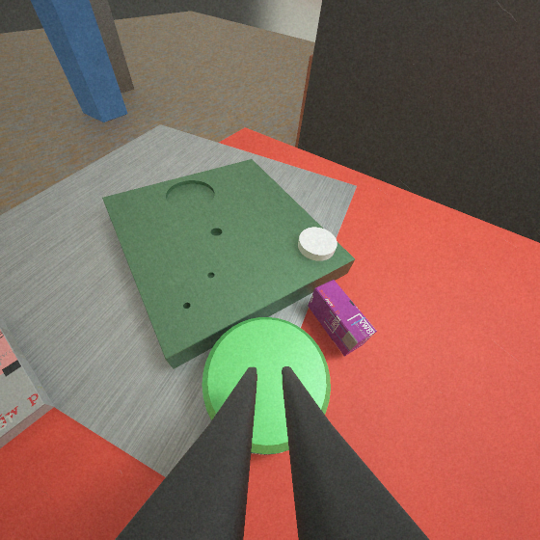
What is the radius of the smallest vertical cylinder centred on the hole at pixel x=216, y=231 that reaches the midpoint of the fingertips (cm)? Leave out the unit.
15.5
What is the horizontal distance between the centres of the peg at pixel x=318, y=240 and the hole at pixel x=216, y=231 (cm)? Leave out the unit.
10.1
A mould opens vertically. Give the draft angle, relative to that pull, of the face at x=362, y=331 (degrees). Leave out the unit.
89
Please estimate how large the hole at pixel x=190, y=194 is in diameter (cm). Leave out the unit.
5.4
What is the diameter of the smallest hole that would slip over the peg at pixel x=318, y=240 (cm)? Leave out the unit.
3.7
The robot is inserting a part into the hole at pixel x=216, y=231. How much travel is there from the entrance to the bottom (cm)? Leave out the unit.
0.7
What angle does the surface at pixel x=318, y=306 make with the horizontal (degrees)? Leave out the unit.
90
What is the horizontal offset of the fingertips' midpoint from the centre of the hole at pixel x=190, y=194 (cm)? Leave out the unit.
22.3
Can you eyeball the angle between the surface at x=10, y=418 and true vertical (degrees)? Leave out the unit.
90
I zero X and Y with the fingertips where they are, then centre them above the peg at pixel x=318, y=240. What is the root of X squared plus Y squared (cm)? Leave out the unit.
14.3
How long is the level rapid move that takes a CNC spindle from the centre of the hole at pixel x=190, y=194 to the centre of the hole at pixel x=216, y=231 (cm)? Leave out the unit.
6.8
